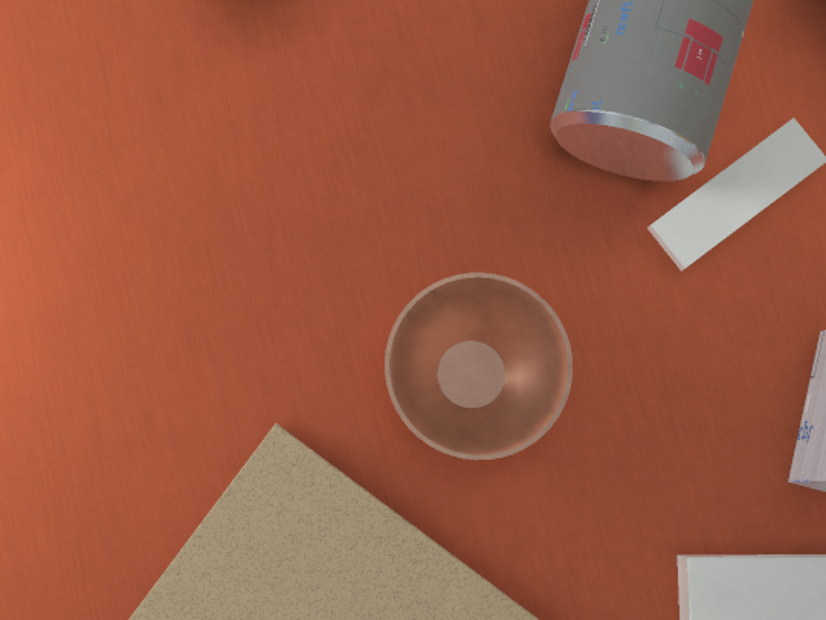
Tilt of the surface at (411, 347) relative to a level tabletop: 55°
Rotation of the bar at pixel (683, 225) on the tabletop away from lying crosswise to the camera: 37°
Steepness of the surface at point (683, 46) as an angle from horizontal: 11°
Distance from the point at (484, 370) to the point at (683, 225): 5 inches
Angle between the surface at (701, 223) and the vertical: 90°
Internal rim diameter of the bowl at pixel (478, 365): 3 inches
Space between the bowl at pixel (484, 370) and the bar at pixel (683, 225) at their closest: 3 inches
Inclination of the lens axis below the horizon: 81°
